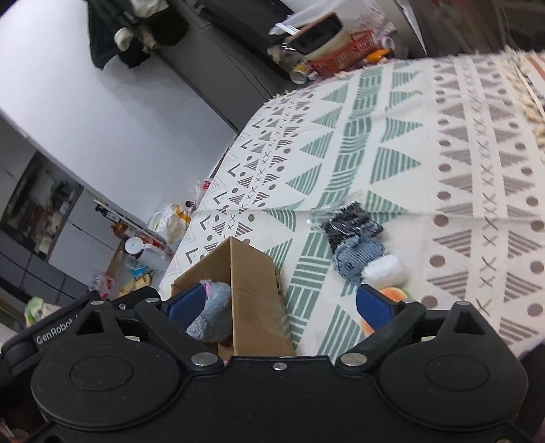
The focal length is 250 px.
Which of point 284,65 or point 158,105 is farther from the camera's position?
point 158,105

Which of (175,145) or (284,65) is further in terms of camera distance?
(175,145)

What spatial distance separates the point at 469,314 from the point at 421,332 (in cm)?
2.0

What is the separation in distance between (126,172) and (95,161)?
0.654 feet

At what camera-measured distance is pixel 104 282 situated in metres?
1.939

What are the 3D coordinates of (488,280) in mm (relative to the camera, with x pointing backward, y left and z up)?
(-183, -204, -55)

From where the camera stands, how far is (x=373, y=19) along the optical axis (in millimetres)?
654

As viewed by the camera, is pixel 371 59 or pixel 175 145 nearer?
pixel 371 59

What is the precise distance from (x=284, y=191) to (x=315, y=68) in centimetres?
39.9

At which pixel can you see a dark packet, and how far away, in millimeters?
(351, 218), 289 millimeters

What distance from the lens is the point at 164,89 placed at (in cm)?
130.1

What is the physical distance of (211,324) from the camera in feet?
1.020

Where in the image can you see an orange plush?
(392, 295)

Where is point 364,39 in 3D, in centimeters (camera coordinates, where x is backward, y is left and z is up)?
(-51.7, -22.4, 49.0)

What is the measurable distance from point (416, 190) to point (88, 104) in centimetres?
152.8

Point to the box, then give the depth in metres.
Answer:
[252,290], 0.282 metres

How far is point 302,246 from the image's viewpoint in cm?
36.5

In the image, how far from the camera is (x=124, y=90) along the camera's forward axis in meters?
1.119

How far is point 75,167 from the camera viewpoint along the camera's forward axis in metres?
0.993

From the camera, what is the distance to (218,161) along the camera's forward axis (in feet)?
5.415
